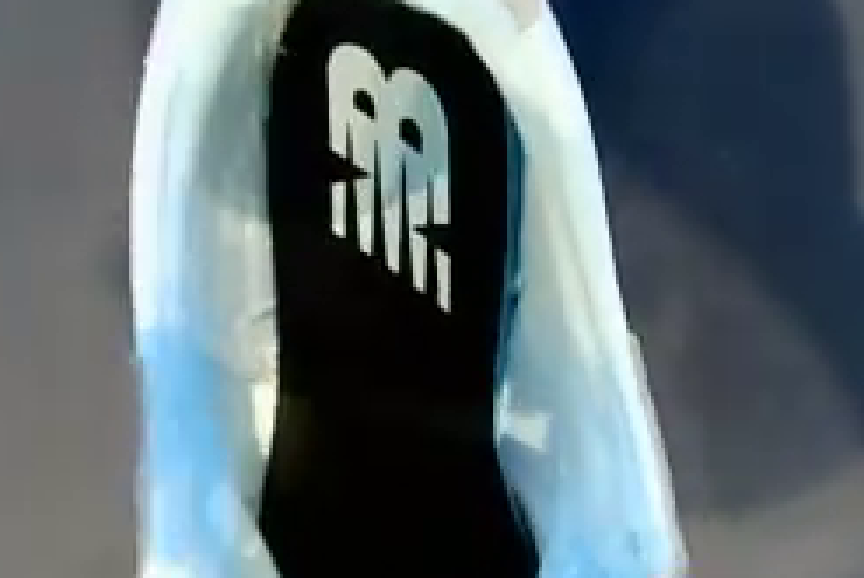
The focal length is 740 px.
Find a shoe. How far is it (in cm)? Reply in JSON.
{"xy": [316, 141], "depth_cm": 16.4}
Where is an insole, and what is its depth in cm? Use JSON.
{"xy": [379, 467], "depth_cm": 18.4}
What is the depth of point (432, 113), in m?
0.151
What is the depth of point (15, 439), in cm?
24.4
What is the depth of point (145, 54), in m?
0.203
